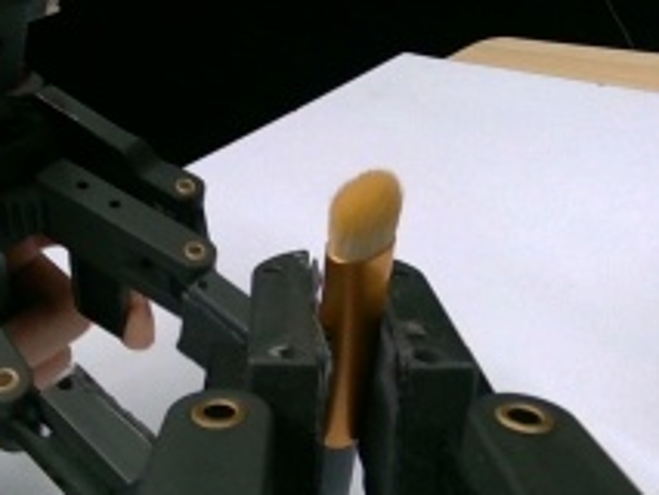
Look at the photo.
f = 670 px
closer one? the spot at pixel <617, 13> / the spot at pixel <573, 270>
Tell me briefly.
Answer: Going with the spot at pixel <573, 270>.
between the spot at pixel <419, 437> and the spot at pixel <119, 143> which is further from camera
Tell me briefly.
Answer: The spot at pixel <119, 143>.
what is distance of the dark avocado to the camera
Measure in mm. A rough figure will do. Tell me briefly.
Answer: I can't find the dark avocado in this picture.
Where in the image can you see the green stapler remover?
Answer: I can't spot any green stapler remover.
